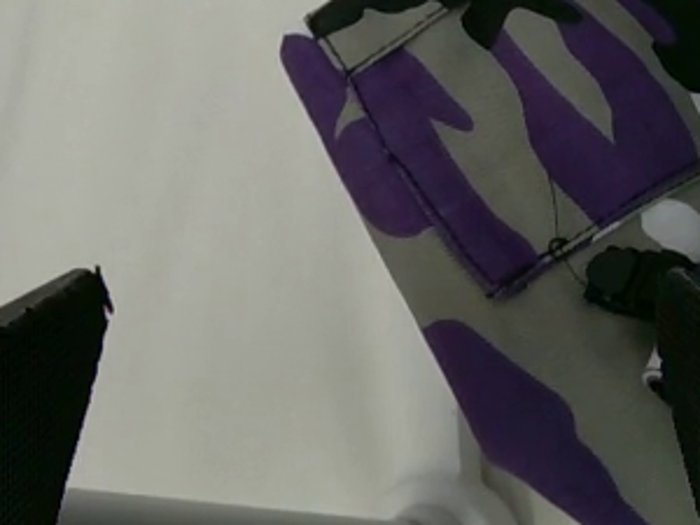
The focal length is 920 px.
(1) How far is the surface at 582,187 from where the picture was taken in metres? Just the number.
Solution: 0.229
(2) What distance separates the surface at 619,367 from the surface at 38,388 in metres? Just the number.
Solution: 0.137
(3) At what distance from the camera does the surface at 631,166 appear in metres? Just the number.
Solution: 0.231
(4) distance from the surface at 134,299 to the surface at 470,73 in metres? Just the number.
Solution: 0.273
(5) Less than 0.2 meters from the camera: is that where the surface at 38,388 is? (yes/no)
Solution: yes
